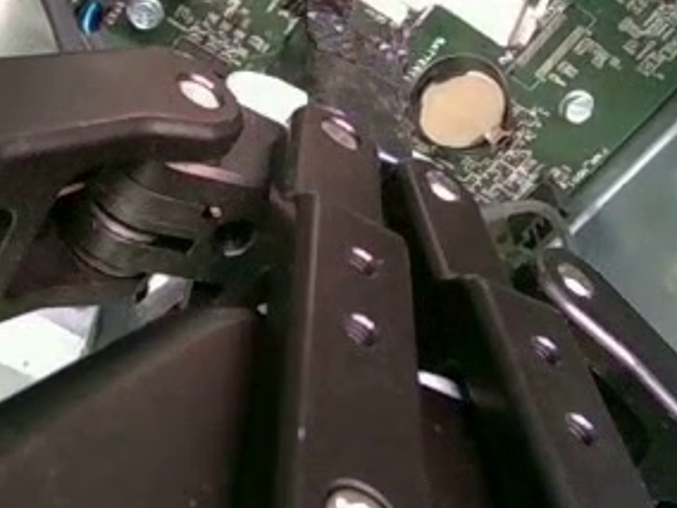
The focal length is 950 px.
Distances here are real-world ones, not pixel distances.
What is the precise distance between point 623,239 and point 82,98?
6.44 inches

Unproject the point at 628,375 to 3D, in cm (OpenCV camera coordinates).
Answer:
(3.3, 1.4, 11.5)

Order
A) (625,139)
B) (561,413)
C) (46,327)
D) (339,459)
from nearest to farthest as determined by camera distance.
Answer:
(339,459) < (561,413) < (46,327) < (625,139)

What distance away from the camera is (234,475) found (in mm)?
72

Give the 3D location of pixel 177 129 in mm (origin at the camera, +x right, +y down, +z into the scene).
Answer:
(-18, -14, 104)

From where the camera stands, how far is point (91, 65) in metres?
0.105

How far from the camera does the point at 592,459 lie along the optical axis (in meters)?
0.086

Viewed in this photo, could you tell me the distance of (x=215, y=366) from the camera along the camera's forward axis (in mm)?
82

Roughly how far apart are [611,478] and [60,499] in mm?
47

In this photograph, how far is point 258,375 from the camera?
0.081 metres

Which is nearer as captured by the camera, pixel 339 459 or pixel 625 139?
pixel 339 459

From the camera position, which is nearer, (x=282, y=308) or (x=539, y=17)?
(x=282, y=308)

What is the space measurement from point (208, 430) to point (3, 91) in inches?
1.63

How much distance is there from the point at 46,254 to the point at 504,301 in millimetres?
51

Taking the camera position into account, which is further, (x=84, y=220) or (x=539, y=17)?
(x=539, y=17)

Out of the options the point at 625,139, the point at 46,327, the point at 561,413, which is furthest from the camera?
the point at 625,139

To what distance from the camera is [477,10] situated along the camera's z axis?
0.205 meters

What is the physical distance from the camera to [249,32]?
206 mm

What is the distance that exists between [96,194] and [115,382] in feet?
0.125

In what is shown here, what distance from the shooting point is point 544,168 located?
232 millimetres

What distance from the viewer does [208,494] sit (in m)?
0.070

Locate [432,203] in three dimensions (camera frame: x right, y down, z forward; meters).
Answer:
(0.012, -0.007, 0.125)
